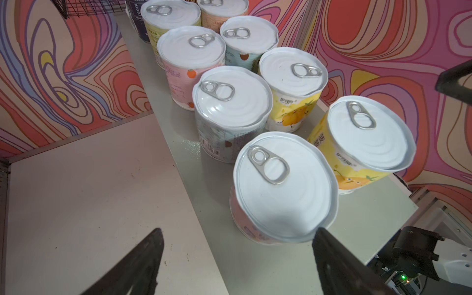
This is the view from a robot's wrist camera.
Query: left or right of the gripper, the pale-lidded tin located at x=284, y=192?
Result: right
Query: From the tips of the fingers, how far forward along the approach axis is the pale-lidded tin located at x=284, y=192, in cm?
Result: approximately 2 cm
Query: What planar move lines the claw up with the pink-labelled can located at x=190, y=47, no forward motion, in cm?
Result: left 5 cm, up 10 cm
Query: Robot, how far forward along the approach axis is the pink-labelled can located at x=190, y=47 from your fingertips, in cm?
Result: approximately 15 cm
